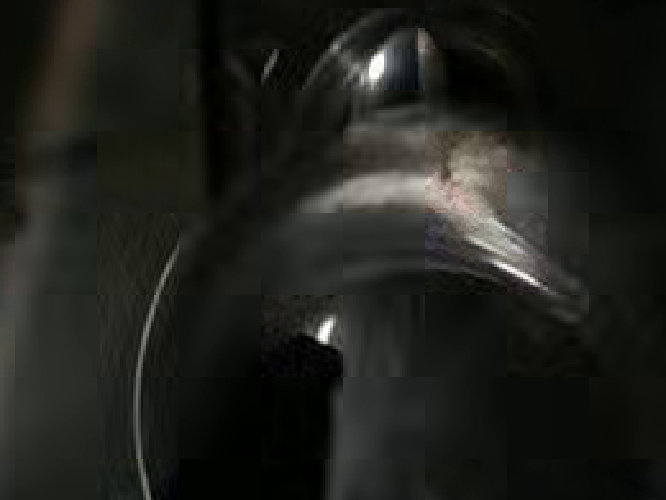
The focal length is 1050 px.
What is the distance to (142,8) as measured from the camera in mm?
394

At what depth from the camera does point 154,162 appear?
0.384m

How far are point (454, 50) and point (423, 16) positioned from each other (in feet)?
0.056

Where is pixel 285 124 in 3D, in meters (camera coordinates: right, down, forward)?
(-0.016, -0.044, 0.366)

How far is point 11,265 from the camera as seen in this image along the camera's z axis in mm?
389

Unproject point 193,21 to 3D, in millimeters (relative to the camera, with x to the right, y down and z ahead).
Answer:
(-51, -84, 388)

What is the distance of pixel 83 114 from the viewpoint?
1.293ft

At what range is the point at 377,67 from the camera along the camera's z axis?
13.42 inches

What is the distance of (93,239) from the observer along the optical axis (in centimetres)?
38.6

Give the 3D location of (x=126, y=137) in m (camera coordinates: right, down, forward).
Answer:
(-0.075, -0.042, 0.389)

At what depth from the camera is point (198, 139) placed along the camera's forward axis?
1.245ft

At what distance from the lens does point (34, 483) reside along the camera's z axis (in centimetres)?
37.3

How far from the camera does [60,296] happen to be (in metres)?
0.385
